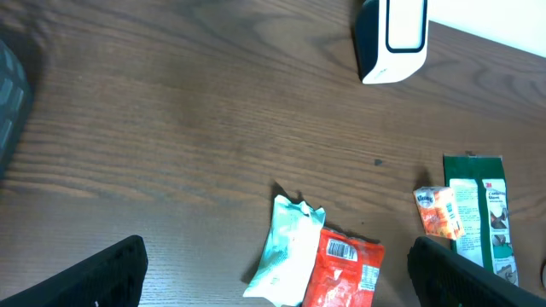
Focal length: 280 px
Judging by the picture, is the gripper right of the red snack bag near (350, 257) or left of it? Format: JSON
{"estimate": "left"}
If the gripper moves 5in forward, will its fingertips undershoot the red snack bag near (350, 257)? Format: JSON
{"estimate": true}
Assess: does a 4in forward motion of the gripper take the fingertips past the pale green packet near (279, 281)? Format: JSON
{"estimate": false}
